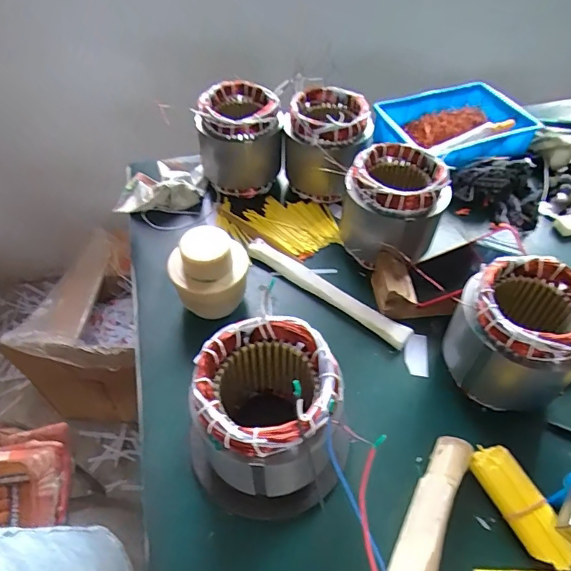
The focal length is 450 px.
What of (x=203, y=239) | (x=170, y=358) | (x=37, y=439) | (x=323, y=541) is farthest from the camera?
(x=37, y=439)

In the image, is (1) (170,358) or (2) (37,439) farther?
(2) (37,439)

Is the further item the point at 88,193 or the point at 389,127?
the point at 88,193

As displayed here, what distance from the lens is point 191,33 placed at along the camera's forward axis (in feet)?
3.30

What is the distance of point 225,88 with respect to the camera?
0.78m

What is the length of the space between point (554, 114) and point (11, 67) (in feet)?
5.09

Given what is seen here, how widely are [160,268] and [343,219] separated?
321mm

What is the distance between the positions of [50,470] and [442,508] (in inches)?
23.97

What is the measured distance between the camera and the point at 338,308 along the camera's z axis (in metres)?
0.69

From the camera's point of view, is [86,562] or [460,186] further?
[460,186]

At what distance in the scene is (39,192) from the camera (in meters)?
1.53

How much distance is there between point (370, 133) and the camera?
31.60 inches

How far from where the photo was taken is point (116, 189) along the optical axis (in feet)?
4.67

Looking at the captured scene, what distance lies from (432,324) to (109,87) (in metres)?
1.10

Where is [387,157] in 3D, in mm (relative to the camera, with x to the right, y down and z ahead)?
(162, -202, 714)

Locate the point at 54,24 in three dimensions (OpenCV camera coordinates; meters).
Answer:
(-0.628, -0.709, 1.230)

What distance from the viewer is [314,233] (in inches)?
31.01

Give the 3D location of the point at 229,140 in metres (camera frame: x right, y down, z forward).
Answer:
(-0.093, -0.240, 0.749)

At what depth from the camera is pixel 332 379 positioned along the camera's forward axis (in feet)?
1.44

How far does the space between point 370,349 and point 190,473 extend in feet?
0.97

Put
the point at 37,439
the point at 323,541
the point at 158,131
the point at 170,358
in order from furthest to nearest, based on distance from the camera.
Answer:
1. the point at 158,131
2. the point at 37,439
3. the point at 170,358
4. the point at 323,541

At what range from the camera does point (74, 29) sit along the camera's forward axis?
1213 millimetres

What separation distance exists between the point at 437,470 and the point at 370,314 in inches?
9.30
